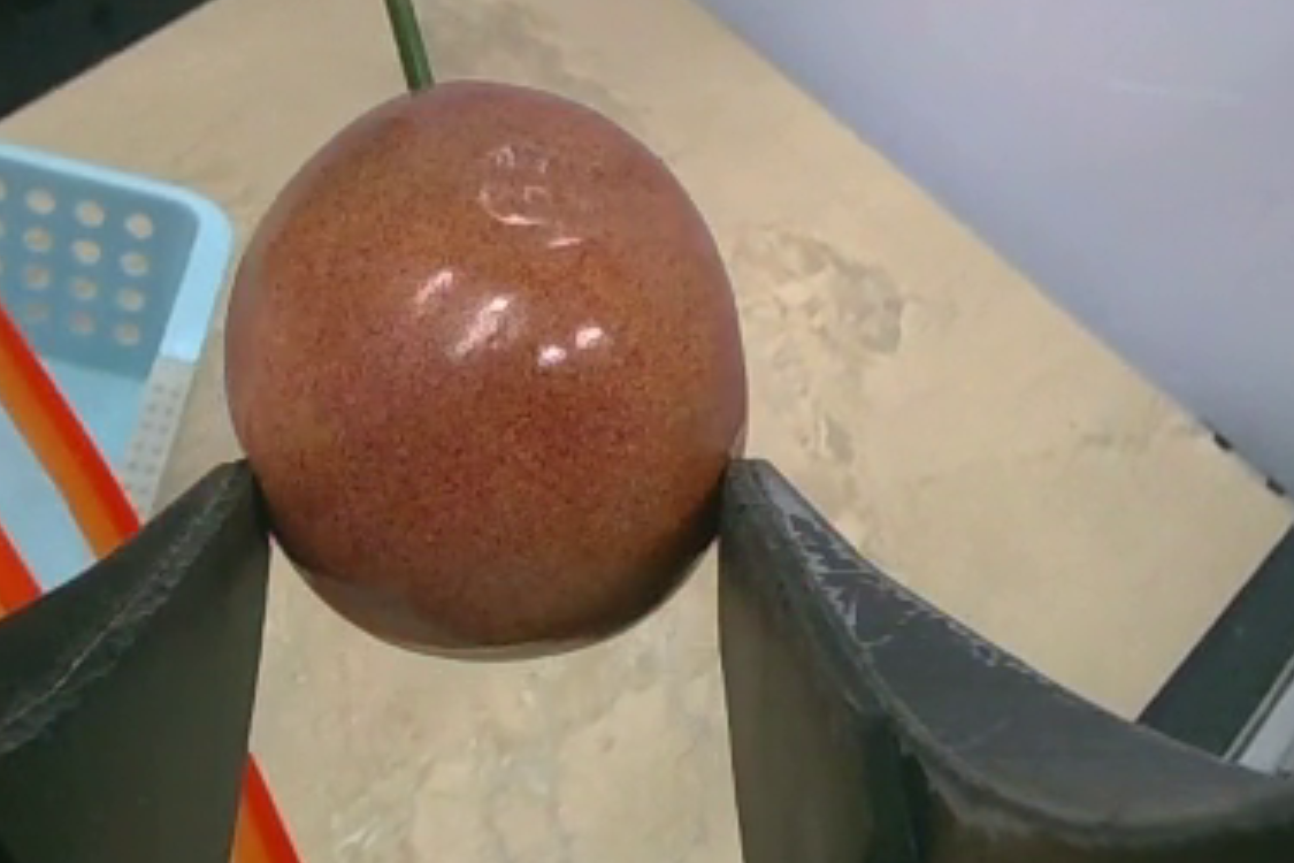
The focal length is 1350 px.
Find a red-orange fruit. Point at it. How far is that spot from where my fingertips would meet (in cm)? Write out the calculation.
Where the fingertips would meet: pixel (495, 493), depth ≈ 14.8 cm
Red-orange fruit: pixel (488, 343), depth ≈ 12.2 cm
Ahead = object depth - fingertip depth = 12.2 - 14.8 = -2.6 cm
Right of the fingertips ≈ 0.1 cm
Down from the fingertips ≈ -1.8 cm
Straight-line distance = √(ahead² + right² + down²) = √((-2.6)² + 0.1² + (-1.8)²) = 3.2 cm
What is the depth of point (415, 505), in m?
0.123
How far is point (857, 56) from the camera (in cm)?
72.5
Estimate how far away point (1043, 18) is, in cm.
64.4
